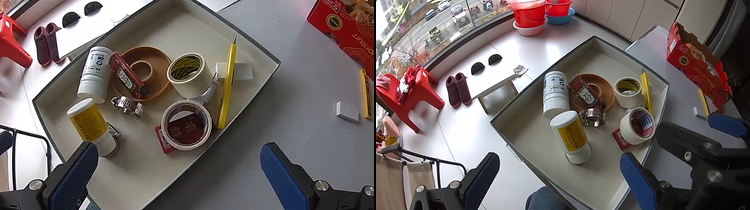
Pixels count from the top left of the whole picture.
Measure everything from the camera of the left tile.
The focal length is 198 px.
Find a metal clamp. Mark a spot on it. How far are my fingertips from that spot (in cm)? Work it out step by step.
Where the fingertips would meet: pixel (180, 140), depth ≈ 12.9 cm
Metal clamp: pixel (128, 106), depth ≈ 21.5 cm
Forward = object depth - fingertip depth = 21.5 - 12.9 = 8.6 cm
Right of the fingertips ≈ -5.8 cm
Down from the fingertips ≈ -1.4 cm
Distance = √(forward² + right² + down²) = √(8.6² + (-5.8)² + (-1.4)²) = 10.5 cm
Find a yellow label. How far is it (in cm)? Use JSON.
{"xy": [89, 122], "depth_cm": 18.9}
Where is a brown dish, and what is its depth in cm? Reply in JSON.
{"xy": [157, 60], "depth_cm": 26.6}
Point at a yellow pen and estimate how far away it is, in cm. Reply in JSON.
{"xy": [228, 83], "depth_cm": 23.5}
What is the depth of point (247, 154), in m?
0.227
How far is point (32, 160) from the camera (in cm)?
73.7
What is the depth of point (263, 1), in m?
0.331
